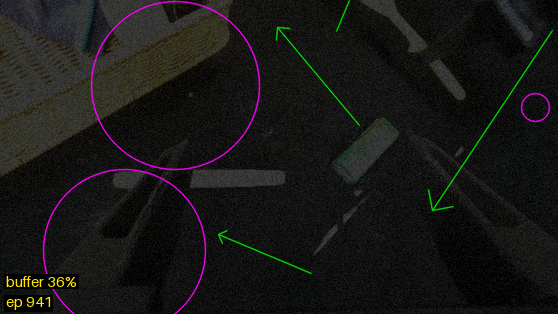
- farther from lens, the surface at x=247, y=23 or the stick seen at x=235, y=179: The surface at x=247, y=23.
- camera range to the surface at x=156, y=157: 26.6 cm.
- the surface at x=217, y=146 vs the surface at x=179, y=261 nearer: The surface at x=179, y=261.
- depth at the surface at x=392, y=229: 29.1 cm.
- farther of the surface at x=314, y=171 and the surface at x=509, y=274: The surface at x=314, y=171.
